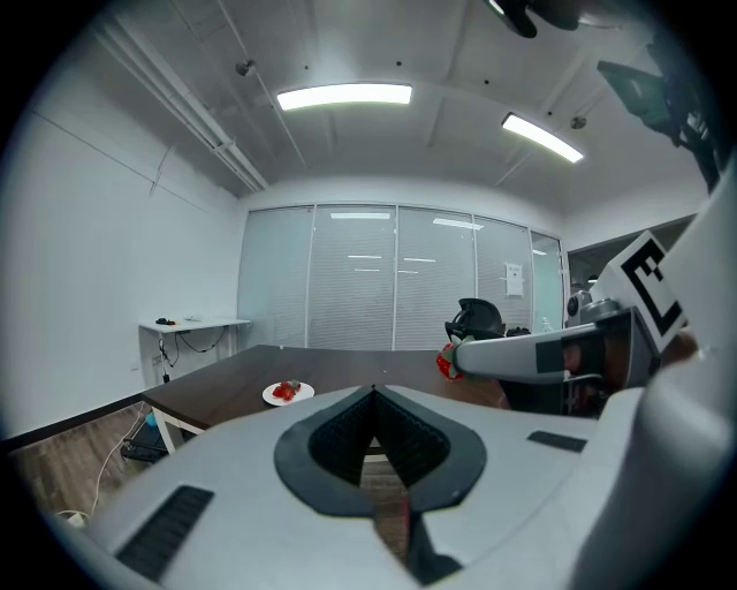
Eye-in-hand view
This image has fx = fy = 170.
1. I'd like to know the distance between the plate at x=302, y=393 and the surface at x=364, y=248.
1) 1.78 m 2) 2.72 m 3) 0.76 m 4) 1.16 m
1)
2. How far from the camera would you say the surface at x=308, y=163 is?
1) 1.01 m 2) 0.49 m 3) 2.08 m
3)
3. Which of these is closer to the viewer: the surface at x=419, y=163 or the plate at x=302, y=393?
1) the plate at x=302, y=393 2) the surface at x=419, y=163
1)
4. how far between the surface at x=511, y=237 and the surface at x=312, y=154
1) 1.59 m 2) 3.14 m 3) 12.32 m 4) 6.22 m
2)
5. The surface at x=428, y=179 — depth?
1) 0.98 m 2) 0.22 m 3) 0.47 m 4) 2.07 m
4)
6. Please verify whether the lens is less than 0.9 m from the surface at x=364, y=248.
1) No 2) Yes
1)
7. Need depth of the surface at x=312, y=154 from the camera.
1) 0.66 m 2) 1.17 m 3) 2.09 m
3)
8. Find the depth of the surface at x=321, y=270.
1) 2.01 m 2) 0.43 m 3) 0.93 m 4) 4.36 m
1)
